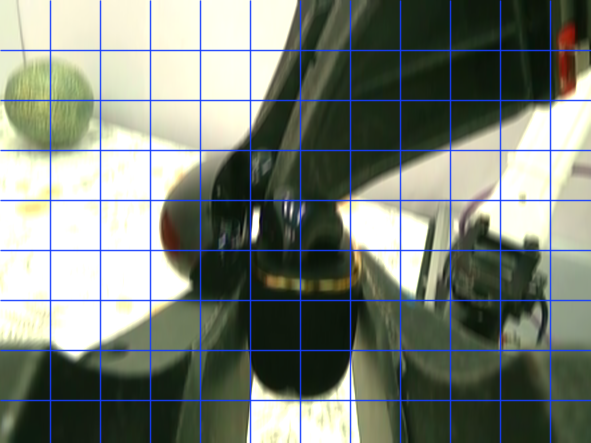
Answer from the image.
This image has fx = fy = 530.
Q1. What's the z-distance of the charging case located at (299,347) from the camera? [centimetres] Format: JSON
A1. {"value_cm": 10.4}

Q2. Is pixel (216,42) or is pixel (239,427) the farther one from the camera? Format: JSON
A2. {"value": "pixel (216,42)"}

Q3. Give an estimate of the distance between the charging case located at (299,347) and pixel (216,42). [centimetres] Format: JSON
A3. {"value_cm": 74.4}

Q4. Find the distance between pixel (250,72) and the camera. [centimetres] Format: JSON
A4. {"value_cm": 78.3}

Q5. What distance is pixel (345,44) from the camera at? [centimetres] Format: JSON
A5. {"value_cm": 12.3}

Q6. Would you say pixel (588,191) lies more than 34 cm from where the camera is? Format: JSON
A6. {"value": true}

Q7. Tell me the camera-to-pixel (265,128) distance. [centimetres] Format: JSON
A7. {"value_cm": 13.7}

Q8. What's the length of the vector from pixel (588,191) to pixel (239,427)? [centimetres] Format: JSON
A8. {"value_cm": 75.1}

